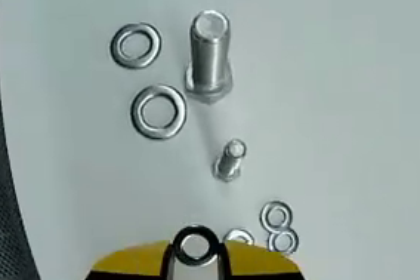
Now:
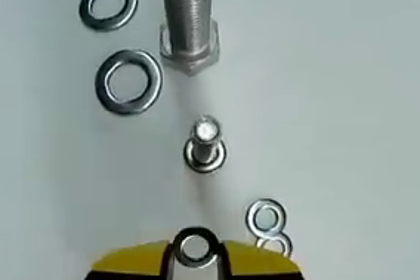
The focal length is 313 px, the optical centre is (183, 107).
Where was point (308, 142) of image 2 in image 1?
[308, 155]
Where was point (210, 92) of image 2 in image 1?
[229, 117]
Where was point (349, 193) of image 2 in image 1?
[345, 194]
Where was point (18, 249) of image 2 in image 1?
[67, 259]
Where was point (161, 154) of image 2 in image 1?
[192, 172]
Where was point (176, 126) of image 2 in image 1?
[202, 148]
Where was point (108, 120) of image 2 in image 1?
[144, 145]
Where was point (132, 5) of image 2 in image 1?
[156, 45]
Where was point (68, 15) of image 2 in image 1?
[99, 53]
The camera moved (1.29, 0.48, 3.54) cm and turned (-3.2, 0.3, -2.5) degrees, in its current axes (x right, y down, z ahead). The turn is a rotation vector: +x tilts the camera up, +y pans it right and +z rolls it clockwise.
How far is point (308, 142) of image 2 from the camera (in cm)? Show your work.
Match in image 1: (308, 155)
Lens distortion: too large to triangulate
Estimated depth ~ 15.6 cm
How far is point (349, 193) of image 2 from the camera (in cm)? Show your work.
Match in image 1: (345, 194)
Lens distortion: too large to triangulate
Estimated depth ~ 14.7 cm
